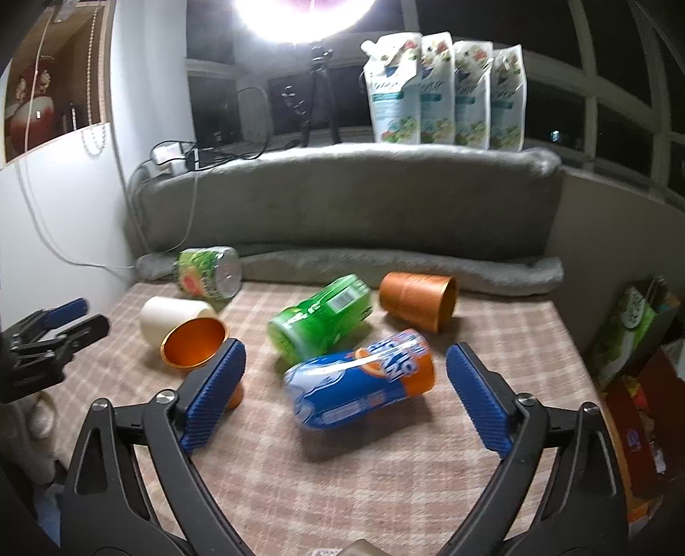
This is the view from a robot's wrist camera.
Work out how far point [120, 318] is from the camera's viewpoint.

369 mm

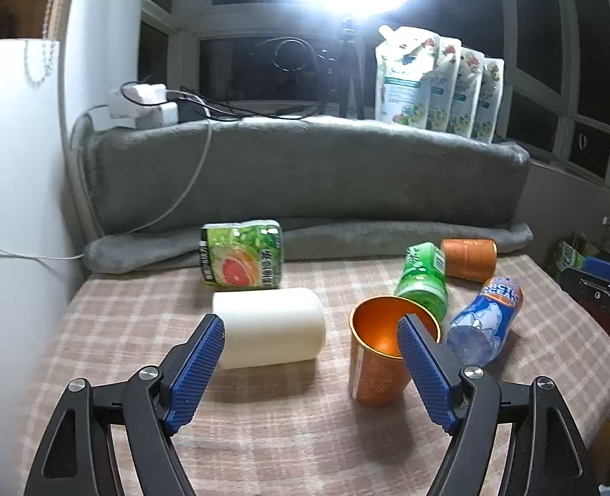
Work out how far point [203, 90] is from the camera's viewpoint.

952 mm

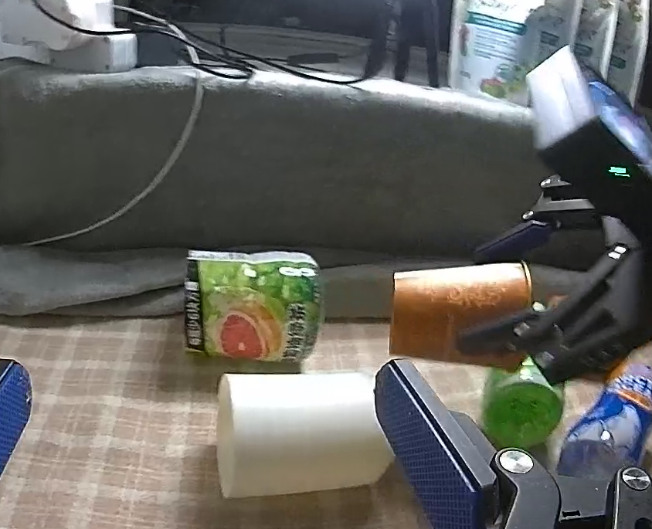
Work out how far point [252, 28] is from the camera's viewpoint.

1063 mm

